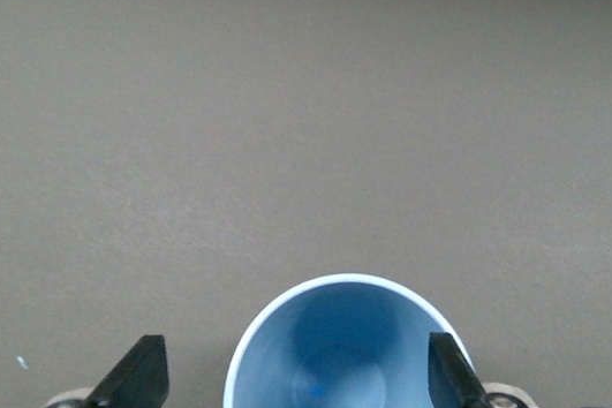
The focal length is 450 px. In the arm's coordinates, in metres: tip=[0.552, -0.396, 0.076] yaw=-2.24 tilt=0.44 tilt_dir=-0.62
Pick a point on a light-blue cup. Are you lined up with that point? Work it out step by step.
Light-blue cup: pixel (327, 387)
Where the gripper would land: (310, 361)
Gap right in the image ≈ 0.009 m
Gap up in the image ≈ -0.012 m
Image right, in the arm's axes = (cos(yaw), sin(yaw)) = (cos(-2.24), sin(-2.24)) = (-0.620, -0.784)
Image up, in the arm's axes = (-sin(yaw), cos(yaw)) = (0.784, -0.620)
Move = gap right · image right + gap up · image up = 0.009 · (-0.620, -0.784) + (-0.012) · (0.784, -0.620) = (-0.015, 0.000) m
New position = tip + move = (0.552, -0.396) + (-0.015, 0.000) = (0.537, -0.396) m
Distance to move = √((-0.015)² + 0.000²) = 0.015 m
Lined up (within 0.02 m)? 0.015 < 0.02, so yes
